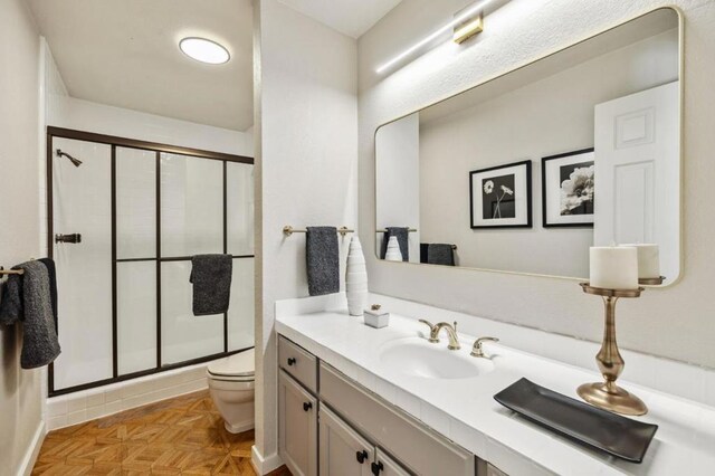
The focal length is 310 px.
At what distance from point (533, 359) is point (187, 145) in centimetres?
342

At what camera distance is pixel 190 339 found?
2818 mm

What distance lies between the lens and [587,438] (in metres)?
0.63

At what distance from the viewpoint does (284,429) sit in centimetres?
158

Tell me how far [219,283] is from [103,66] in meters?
1.73

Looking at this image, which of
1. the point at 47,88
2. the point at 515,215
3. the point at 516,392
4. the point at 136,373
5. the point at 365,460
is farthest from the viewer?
the point at 136,373

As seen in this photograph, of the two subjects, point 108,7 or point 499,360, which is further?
point 108,7

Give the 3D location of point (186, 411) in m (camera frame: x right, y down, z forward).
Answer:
(-1.26, 1.28, 2.27)

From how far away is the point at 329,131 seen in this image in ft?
6.19

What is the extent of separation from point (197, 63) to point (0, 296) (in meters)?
1.70

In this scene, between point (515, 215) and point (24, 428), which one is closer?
point (515, 215)

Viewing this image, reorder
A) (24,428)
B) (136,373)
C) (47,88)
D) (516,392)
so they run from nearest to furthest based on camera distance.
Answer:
(516,392), (24,428), (47,88), (136,373)

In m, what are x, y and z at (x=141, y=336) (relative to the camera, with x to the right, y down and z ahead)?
(-1.83, 0.84, 2.61)

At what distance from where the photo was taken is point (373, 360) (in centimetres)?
109

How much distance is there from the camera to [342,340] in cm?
130

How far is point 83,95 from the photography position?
100 inches

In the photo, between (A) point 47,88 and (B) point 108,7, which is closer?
(B) point 108,7

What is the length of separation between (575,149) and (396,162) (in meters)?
0.90

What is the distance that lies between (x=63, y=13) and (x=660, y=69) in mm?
2652

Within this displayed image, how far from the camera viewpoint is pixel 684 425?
719 mm

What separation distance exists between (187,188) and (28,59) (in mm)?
1320

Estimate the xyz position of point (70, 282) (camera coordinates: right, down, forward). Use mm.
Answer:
(-2266, 349, 2438)

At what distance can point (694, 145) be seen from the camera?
835 millimetres
